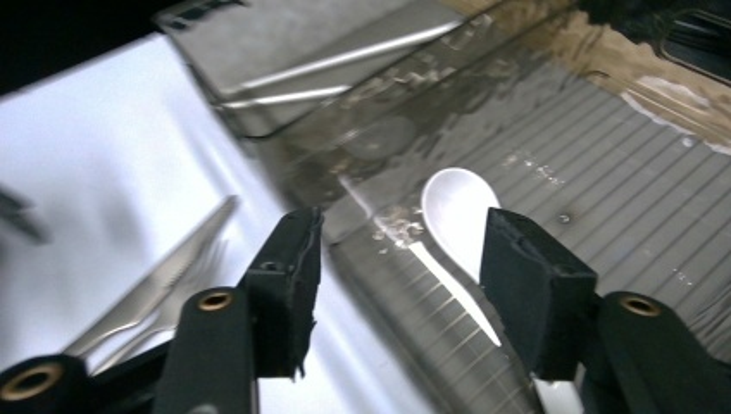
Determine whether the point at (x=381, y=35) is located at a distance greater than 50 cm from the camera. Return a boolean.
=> false
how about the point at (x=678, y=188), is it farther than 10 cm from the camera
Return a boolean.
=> true
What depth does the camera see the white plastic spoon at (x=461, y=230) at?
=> 20.7 cm
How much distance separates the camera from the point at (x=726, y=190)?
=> 21.6 cm
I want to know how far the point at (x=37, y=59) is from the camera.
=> 40.3 cm
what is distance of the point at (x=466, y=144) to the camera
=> 25.8 cm
